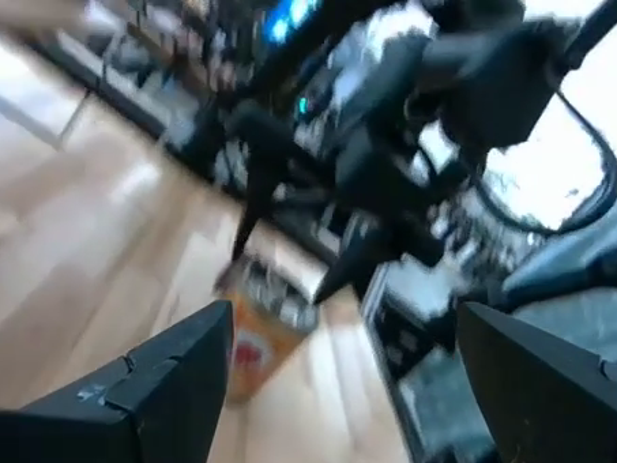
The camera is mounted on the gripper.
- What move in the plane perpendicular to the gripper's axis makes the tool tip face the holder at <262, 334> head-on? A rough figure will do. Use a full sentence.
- To point right at the holder at <262, 334>, I need to shift 44 millimeters to the left and 123 millimeters down.
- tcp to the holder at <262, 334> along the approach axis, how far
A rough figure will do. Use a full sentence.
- For the fingertips to be even with the holder at <262, 334>, the arm must advance 201 millimeters.
